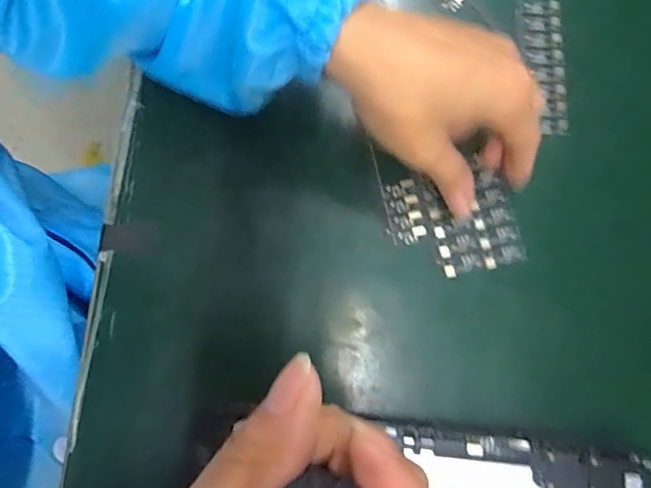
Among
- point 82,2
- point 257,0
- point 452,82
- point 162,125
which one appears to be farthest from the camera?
point 162,125

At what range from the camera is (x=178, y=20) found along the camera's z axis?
0.817 ft

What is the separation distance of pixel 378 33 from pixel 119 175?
6.99 inches

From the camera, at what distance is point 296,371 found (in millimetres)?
139

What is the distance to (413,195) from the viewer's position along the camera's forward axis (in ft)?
1.024

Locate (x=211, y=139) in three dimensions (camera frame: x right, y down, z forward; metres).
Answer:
(-0.074, -0.069, 0.332)

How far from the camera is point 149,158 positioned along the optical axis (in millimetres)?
319

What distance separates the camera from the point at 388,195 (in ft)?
1.028

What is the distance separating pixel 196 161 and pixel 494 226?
0.626ft

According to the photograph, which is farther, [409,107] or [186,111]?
[186,111]

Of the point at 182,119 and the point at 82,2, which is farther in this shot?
the point at 182,119

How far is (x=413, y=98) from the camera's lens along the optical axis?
233 millimetres

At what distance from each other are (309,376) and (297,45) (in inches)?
6.01

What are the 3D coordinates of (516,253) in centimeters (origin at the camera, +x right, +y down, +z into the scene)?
(11.4, 0.6, 30.9)

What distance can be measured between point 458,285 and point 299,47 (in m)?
0.163

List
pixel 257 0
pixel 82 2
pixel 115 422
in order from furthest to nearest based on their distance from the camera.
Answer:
pixel 115 422, pixel 82 2, pixel 257 0

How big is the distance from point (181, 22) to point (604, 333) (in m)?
0.302

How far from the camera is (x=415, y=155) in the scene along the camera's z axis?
26.0 cm

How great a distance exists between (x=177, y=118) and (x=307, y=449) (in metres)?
0.253

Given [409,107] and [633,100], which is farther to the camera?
[633,100]

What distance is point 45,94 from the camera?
806 mm

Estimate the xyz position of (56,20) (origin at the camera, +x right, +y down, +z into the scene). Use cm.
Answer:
(-14.4, -12.0, 27.0)

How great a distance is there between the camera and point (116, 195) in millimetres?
306
